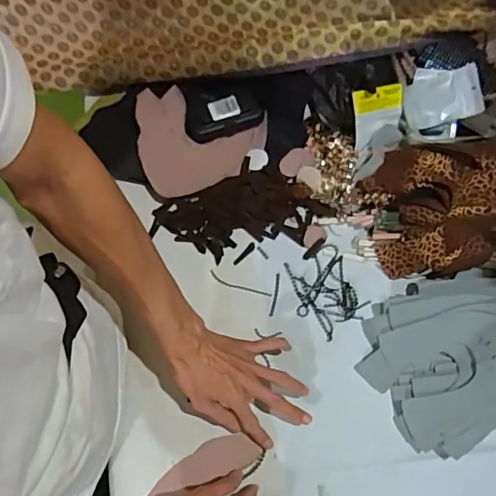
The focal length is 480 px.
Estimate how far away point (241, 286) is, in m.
0.658
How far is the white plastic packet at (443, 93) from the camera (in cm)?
67.7
